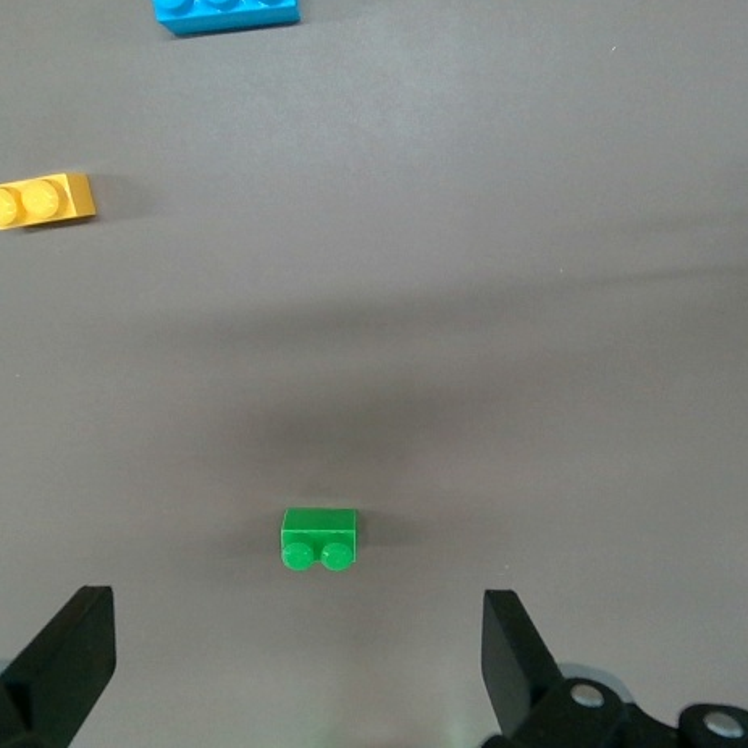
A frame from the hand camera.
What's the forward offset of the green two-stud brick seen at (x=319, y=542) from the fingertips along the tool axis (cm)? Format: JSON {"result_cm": 34.3}
